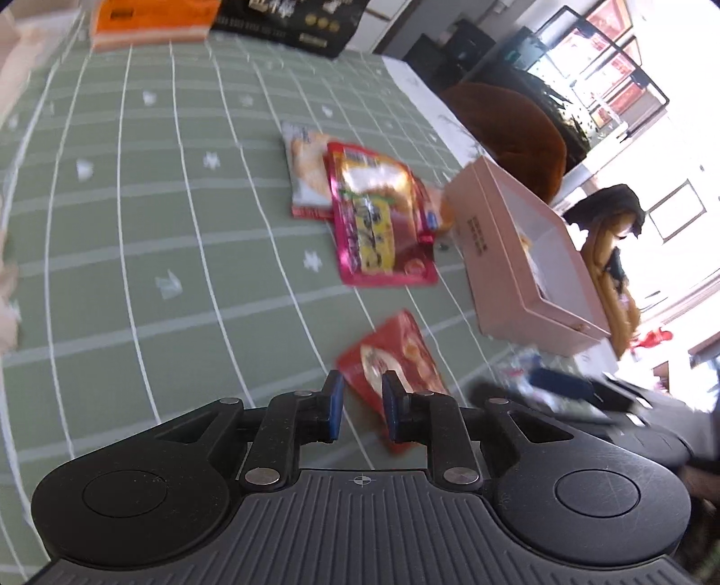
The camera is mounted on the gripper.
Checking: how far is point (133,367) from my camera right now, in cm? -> 14.1 cm
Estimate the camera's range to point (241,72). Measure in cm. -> 30.7 cm
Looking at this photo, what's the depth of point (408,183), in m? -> 0.307 m
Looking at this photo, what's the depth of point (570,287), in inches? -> 16.4 in
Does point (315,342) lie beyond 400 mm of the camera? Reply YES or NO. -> NO
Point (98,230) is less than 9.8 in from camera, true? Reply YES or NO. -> YES
